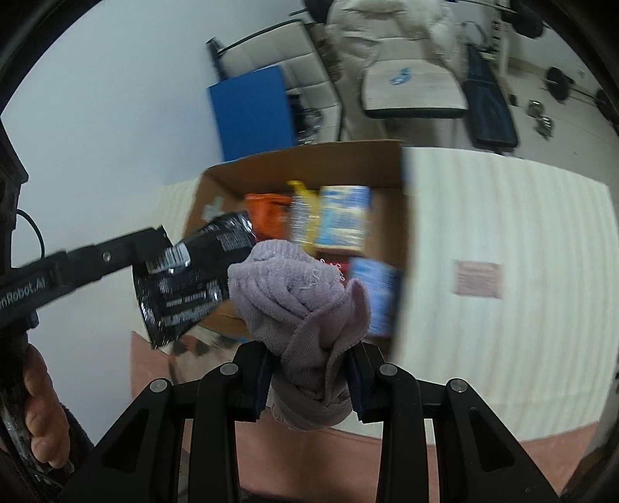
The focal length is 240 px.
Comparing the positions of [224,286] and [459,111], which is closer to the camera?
[224,286]

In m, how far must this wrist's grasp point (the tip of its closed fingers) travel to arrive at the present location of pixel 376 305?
0.15

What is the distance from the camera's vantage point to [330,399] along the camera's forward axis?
0.305 ft

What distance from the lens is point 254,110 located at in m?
0.69

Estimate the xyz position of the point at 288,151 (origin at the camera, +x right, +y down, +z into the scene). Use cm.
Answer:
(-2.5, -14.6, 29.4)

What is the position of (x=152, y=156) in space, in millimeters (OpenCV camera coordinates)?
(-449, -305, 540)

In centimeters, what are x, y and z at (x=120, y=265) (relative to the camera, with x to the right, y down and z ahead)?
(-11.1, 0.3, 11.1)

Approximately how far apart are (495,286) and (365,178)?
0.23m

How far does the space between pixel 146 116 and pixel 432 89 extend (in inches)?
38.44

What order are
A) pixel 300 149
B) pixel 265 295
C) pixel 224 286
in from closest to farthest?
pixel 265 295 → pixel 224 286 → pixel 300 149

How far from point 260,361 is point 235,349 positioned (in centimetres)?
32.7

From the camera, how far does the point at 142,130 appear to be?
0.48m

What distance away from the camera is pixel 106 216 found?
0.45 meters

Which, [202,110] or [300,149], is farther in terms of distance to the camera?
[202,110]

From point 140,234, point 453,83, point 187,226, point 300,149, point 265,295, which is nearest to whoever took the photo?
point 265,295

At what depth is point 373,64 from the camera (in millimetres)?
748

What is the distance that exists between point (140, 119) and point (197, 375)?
26.85 inches

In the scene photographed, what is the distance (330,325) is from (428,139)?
1.26 m

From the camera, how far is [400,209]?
0.31 m

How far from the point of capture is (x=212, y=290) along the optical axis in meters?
0.17

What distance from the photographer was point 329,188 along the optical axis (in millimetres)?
309

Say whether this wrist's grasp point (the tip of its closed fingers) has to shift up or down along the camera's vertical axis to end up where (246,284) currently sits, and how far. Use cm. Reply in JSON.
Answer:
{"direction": "up", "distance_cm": 2.7}

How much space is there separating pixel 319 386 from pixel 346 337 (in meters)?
0.03

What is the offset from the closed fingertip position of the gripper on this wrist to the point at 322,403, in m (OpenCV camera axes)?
(0.006, 0.027, -0.036)

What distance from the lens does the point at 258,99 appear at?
2.173 ft

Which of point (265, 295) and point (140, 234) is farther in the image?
point (140, 234)

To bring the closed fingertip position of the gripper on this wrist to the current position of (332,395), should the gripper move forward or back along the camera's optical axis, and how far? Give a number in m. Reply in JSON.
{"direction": "back", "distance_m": 0.037}
